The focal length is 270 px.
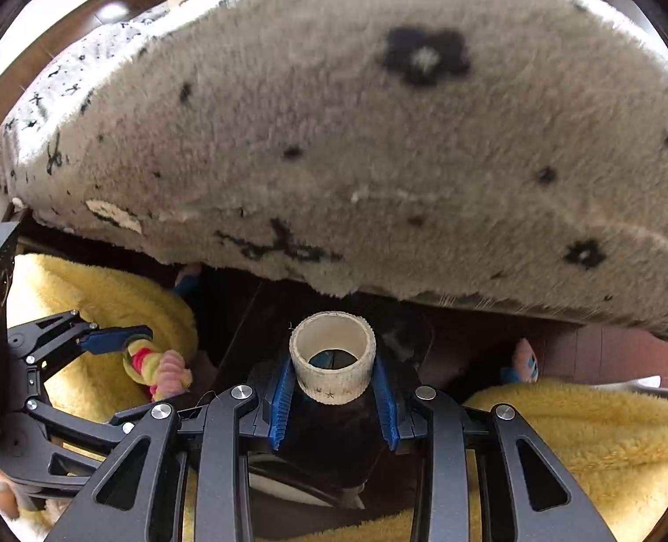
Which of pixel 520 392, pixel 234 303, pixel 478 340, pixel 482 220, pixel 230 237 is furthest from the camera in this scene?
pixel 234 303

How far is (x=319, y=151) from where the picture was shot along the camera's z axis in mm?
102

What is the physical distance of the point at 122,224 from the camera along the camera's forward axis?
0.21 meters

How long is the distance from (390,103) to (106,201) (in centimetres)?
24.6

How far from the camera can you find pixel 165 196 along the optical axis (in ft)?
0.51

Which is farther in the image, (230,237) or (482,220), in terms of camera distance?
(230,237)

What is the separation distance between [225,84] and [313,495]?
369mm

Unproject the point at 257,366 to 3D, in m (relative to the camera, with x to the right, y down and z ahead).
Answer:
(-0.028, 0.035, 0.092)

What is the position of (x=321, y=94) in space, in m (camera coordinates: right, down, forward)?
(-0.004, -0.062, 0.081)

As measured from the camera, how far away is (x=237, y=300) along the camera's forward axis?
50.1cm

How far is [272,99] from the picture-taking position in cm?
8.6

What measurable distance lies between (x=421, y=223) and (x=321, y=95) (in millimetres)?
72

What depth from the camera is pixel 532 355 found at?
1.068 ft

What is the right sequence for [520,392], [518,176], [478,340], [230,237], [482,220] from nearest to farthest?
[518,176]
[482,220]
[230,237]
[520,392]
[478,340]

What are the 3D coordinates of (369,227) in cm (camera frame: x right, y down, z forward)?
(1.8, -2.2, 13.5)

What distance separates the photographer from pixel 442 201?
106mm

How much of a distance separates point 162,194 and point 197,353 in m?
0.40

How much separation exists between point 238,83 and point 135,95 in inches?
3.03

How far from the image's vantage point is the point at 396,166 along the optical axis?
98 mm

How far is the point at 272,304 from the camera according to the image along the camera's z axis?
29.0cm

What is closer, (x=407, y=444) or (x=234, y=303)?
(x=407, y=444)

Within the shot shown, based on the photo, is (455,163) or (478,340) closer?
(455,163)

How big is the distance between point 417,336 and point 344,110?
21.4cm
